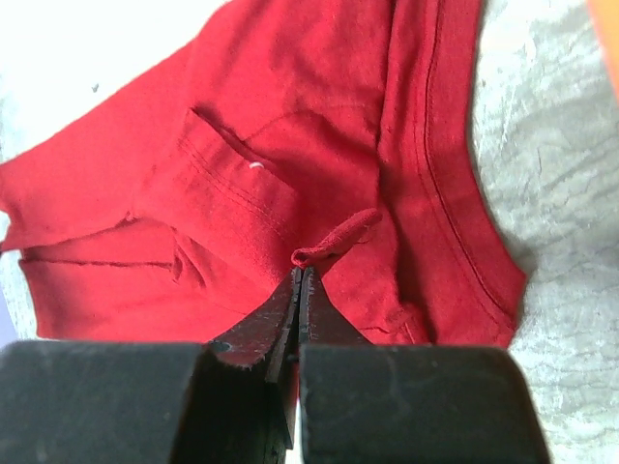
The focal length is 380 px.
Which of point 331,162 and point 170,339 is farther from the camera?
point 170,339

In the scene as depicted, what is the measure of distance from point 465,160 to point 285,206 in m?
0.105

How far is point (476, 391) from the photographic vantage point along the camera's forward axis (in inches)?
1.22

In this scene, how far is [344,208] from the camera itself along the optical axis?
0.219m

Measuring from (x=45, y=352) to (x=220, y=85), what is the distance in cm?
25.2

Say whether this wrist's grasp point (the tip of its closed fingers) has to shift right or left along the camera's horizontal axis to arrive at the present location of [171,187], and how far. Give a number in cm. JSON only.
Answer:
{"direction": "left", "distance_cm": 9.9}

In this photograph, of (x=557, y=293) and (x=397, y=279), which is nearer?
(x=557, y=293)

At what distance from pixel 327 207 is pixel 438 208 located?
0.064 meters

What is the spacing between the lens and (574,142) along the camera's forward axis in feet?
0.516

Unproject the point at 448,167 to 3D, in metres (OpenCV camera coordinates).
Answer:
(0.064, -0.031, 0.187)

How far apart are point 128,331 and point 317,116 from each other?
0.331 meters

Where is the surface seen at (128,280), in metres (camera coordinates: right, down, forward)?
(-0.196, 0.053, 0.391)

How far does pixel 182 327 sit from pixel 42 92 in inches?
12.76

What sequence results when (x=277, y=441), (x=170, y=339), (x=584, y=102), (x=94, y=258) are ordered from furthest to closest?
(x=94, y=258), (x=170, y=339), (x=584, y=102), (x=277, y=441)

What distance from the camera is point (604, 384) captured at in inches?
6.58

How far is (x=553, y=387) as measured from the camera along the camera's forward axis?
179mm

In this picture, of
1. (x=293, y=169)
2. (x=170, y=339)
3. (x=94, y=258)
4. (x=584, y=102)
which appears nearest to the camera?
(x=584, y=102)

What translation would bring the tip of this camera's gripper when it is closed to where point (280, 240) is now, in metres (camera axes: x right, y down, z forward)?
(-0.018, -0.012, 0.084)

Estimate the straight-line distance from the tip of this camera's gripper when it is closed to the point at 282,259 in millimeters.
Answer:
85

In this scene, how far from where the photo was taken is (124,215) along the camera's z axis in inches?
14.34

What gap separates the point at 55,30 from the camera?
0.388 meters

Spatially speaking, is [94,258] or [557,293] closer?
[557,293]

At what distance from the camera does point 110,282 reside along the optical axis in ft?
1.362

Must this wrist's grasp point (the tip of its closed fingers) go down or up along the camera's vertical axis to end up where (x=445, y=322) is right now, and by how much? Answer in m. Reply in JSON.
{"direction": "down", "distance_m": 0.030}

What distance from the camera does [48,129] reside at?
1.442ft

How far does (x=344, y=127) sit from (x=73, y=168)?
0.351 meters

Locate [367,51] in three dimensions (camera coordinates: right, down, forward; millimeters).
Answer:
(26, -94, 199)
